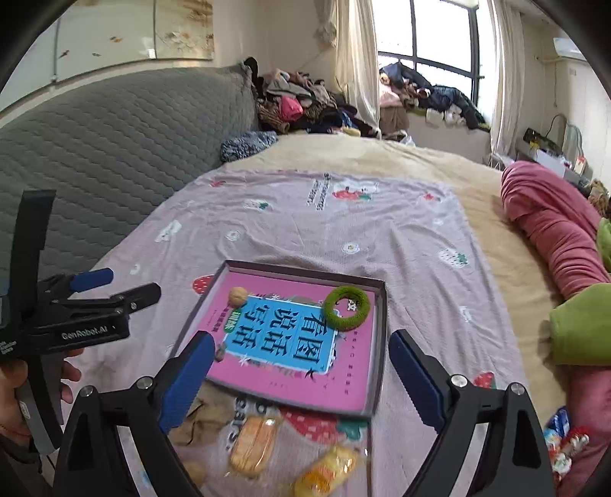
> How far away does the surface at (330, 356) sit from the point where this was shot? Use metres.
I'd estimate 0.324 metres.
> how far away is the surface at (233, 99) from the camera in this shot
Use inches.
Depth: 43.7 inches.
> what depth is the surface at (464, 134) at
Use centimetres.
Looks like 185.0 centimetres.
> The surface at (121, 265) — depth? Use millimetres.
It's 471 millimetres away.
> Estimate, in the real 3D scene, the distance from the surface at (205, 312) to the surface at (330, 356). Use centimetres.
Around 22.8 centimetres.
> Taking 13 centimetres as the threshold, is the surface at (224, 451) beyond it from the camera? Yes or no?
Yes
